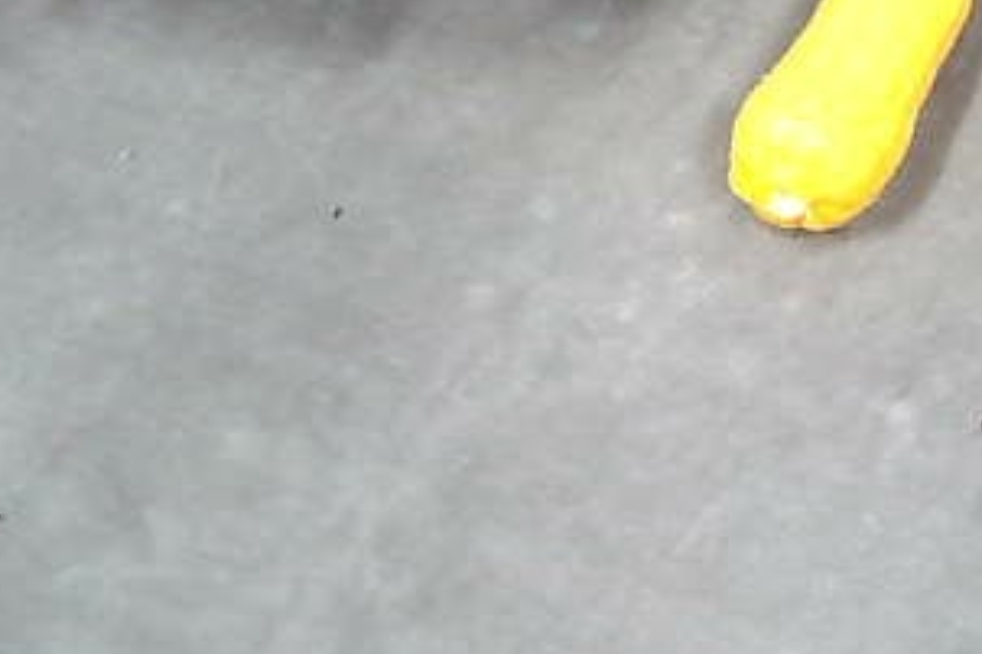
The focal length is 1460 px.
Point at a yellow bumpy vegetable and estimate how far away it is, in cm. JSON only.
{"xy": [824, 135], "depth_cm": 39.3}
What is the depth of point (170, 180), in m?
0.475
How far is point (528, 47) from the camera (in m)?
0.485
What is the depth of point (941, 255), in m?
0.413
